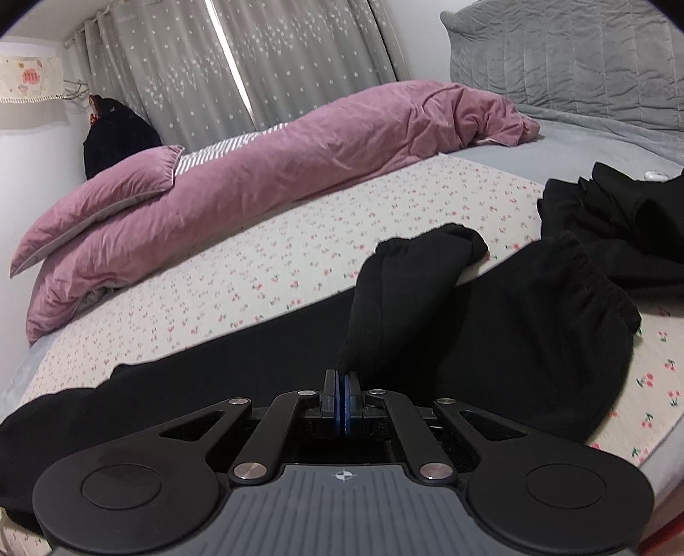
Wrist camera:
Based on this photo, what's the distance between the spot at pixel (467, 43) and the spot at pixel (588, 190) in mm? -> Around 1399 millimeters.
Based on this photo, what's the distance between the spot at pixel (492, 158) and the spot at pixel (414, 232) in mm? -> Around 364 millimeters.
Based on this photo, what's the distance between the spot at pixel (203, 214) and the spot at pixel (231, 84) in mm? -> Around 1874 millimeters.
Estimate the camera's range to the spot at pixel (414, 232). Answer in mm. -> Around 423 millimeters.
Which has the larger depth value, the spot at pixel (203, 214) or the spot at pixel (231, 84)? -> The spot at pixel (231, 84).
